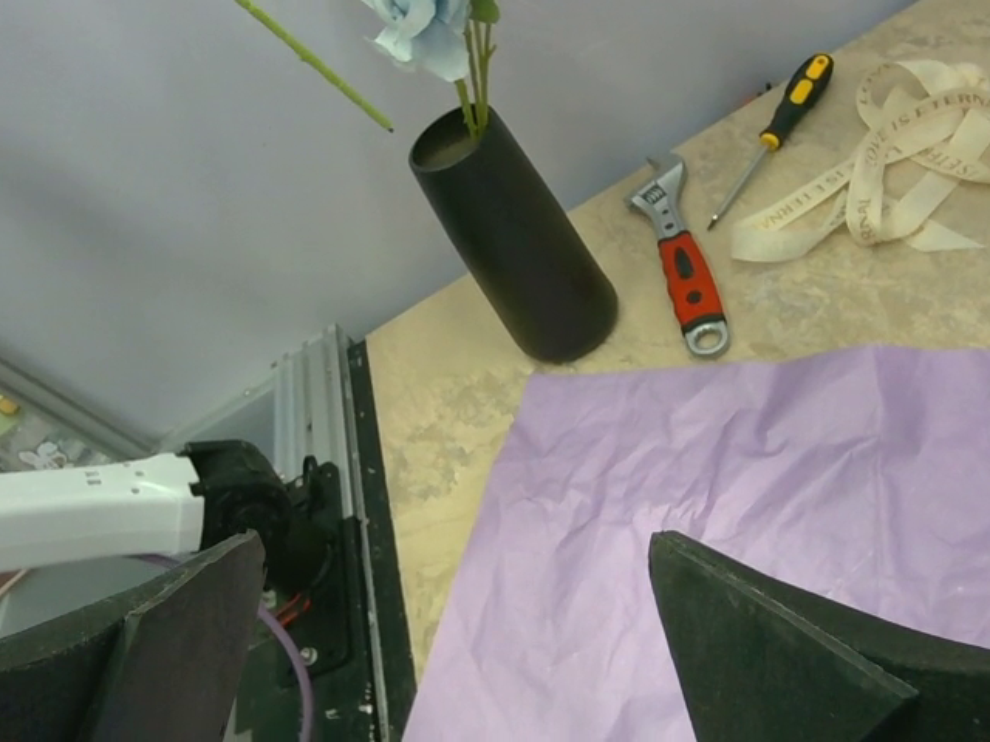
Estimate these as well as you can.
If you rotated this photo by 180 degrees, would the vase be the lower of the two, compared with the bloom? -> No
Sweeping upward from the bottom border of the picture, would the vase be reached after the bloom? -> No
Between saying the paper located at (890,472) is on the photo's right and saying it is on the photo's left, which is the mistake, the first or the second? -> The second
